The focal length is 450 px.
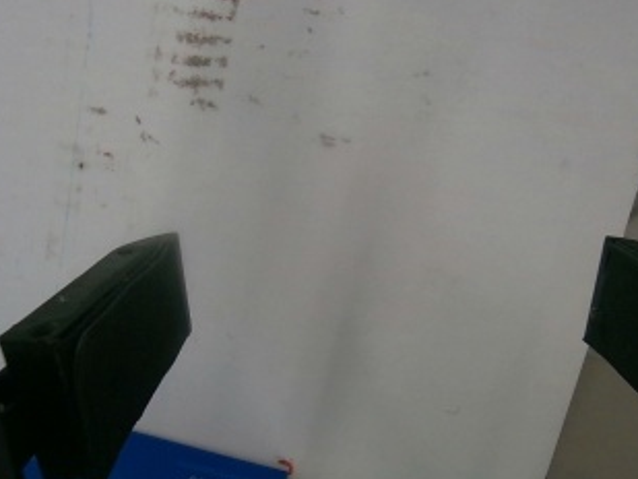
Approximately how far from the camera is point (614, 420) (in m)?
0.380

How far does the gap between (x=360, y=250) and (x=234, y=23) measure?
13.5 cm

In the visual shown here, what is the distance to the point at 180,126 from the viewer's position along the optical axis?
0.797 feet

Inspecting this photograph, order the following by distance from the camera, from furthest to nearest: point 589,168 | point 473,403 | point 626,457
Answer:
point 626,457, point 473,403, point 589,168

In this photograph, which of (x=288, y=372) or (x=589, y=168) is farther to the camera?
(x=288, y=372)

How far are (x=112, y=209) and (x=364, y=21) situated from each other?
168 millimetres

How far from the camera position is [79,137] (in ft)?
0.821

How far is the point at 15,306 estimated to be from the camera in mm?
268

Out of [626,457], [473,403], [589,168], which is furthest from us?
[626,457]

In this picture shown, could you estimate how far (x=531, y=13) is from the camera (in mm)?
216

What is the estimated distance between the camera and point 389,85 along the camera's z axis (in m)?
0.228

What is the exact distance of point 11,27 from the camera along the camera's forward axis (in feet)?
0.810

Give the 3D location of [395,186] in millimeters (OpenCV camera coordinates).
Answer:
(40, -28, 234)

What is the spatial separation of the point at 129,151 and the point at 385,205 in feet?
0.464

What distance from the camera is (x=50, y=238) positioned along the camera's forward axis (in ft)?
0.852

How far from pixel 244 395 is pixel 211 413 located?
23 millimetres

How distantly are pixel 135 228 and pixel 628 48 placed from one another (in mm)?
273

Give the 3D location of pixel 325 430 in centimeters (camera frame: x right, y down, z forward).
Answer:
(0.4, 10.9, 25.6)

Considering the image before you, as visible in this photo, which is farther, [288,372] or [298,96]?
[288,372]

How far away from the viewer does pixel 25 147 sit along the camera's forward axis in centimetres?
25.4

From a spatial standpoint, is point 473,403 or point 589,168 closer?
point 589,168

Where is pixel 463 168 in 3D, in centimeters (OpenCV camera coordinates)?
(7.5, -3.7, 22.9)

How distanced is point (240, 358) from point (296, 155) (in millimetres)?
117
